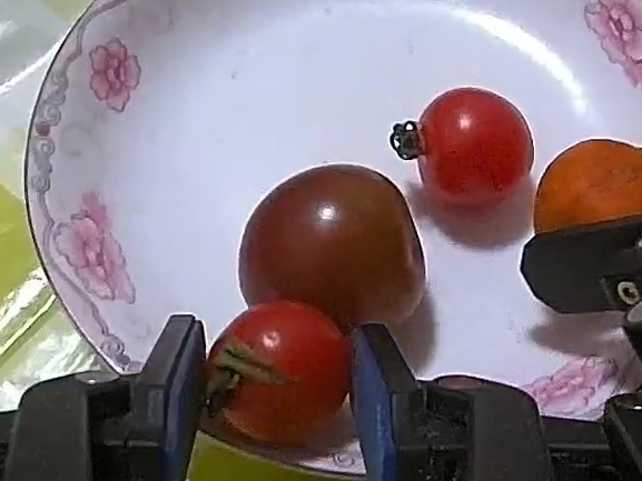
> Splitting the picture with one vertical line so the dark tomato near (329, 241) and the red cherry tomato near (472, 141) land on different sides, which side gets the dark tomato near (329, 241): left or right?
left
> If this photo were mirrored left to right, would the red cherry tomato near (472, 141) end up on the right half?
no
